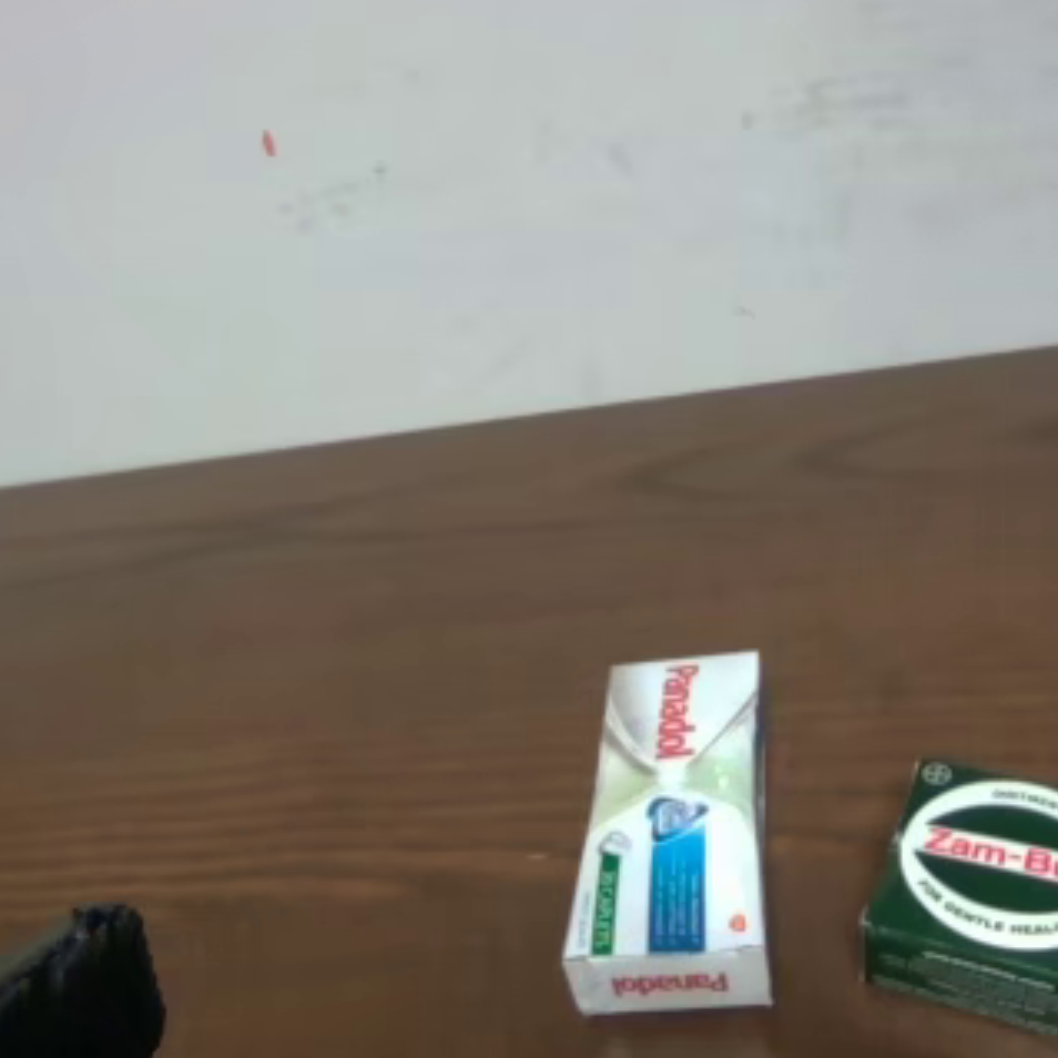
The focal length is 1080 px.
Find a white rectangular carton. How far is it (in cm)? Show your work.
Location: (667, 933)
Endpoints: (586, 836), (758, 830)
Size in the image = sqrt((758 - 586)**2 + (836 - 830)**2) = 172 px
Physical size ~ 4.7 cm
Depth = focal length * physical size / size in the image = 1080 * 4.7 / 172 = 29.5 cm
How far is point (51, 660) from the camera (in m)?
0.470
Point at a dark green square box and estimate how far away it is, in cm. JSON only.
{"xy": [1006, 913], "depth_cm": 26.0}
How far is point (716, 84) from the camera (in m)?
0.530
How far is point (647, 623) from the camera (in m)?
0.428
